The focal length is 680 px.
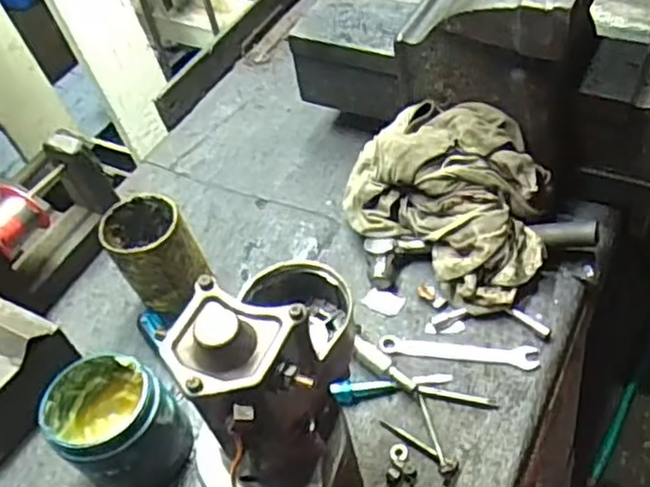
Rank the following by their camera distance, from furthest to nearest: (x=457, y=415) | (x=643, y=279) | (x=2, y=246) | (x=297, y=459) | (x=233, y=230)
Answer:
(x=643, y=279), (x=233, y=230), (x=2, y=246), (x=457, y=415), (x=297, y=459)

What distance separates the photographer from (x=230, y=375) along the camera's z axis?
1.271ft

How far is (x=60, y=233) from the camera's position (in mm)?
831

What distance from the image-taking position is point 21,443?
699 millimetres

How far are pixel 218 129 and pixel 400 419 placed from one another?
519mm

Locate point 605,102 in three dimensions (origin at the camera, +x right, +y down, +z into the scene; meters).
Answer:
(0.280, -0.141, 0.647)

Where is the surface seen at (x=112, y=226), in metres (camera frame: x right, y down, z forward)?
(-0.208, -0.016, 0.736)

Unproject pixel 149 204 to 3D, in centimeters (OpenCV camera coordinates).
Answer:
(-17.1, -3.8, 73.3)

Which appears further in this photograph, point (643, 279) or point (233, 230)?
point (643, 279)

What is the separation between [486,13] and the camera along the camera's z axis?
0.597m

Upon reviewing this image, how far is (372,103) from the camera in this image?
83.9 cm

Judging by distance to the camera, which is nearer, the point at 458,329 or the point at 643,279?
the point at 458,329

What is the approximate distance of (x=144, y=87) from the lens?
111.4 centimetres

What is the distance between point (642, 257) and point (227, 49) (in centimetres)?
114.4

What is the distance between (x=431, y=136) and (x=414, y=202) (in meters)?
0.072

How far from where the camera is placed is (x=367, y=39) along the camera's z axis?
0.781 meters

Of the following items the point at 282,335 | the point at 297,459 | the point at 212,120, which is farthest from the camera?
the point at 212,120

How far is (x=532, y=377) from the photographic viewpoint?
2.067 feet

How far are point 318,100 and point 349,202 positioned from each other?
0.175m

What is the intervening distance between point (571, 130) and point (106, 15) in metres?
0.659

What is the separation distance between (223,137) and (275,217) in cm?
18.8

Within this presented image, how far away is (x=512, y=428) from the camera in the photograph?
60.7 centimetres

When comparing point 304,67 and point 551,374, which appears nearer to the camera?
point 551,374
